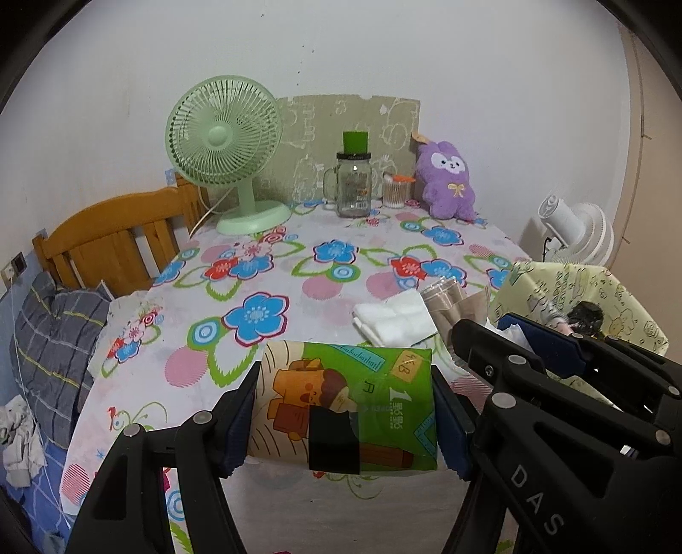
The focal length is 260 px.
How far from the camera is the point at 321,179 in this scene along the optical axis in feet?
2.03

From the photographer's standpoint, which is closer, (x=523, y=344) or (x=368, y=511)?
(x=523, y=344)

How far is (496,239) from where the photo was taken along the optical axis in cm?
47.9

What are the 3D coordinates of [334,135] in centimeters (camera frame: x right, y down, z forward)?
(-2.3, -39.7, 55.3)

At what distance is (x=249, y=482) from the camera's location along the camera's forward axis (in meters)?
0.15

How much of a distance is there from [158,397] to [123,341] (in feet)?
0.43

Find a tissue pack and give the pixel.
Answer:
[345,392]

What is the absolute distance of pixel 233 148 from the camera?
358 mm

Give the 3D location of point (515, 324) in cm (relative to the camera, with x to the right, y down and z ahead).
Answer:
(9.2, 1.4, 11.9)

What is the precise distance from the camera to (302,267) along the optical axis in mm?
389

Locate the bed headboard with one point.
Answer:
(119, 239)

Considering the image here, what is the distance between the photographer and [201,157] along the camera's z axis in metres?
0.35

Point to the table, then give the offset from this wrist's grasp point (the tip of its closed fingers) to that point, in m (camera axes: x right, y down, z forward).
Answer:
(299,273), offset (-0.065, -0.070, 0.246)

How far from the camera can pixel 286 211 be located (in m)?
0.55

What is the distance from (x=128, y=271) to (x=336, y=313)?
31.63 inches

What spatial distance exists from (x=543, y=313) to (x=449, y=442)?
0.518 feet

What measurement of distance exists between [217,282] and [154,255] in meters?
0.50

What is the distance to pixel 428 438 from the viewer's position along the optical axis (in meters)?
0.08

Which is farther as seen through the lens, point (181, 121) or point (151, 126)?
point (151, 126)

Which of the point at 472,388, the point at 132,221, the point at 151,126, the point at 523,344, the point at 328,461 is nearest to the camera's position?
the point at 328,461
